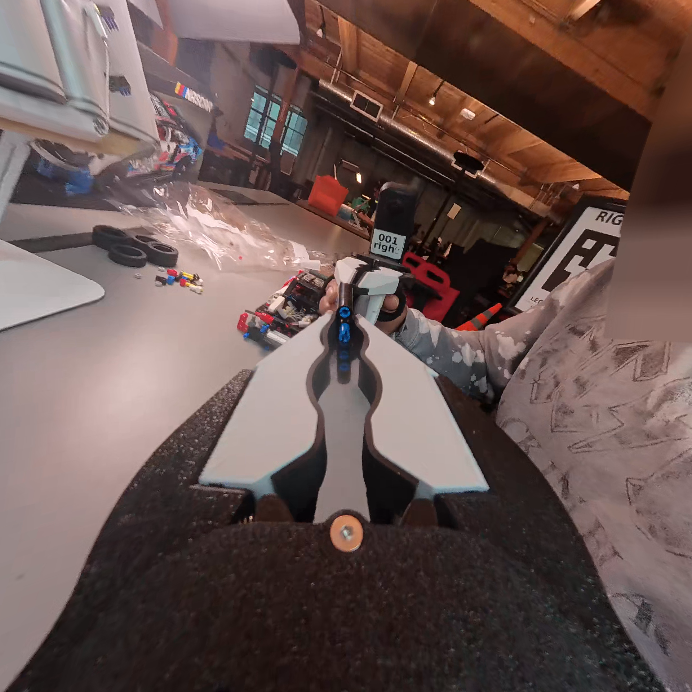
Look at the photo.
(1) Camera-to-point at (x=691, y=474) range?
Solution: Roughly 187 millimetres from the viewpoint.
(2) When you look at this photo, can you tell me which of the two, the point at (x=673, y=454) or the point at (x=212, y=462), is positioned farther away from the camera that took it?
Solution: The point at (x=673, y=454).
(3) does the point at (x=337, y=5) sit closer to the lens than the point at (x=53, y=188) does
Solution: No
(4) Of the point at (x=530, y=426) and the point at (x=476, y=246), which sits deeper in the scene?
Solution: Farther: the point at (x=476, y=246)
